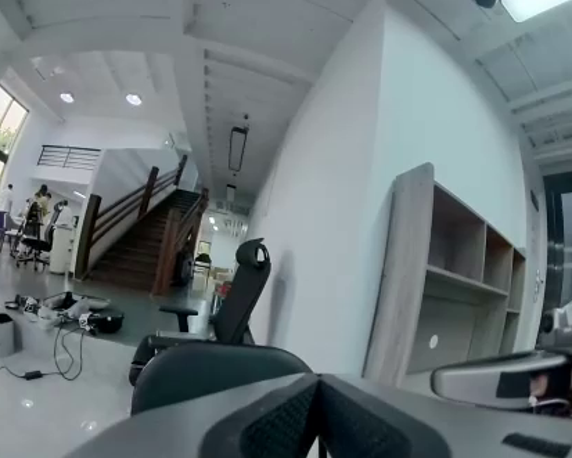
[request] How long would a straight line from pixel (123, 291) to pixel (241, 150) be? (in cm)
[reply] 236.8 centimetres
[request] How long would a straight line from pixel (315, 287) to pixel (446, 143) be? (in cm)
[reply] 76.2 centimetres
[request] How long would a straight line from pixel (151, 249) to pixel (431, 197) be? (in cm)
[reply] 400.2 centimetres
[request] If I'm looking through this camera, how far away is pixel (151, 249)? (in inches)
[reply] 133.7 inches
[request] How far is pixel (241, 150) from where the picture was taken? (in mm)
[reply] 2803 millimetres
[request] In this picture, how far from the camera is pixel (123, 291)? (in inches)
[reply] 92.1 inches
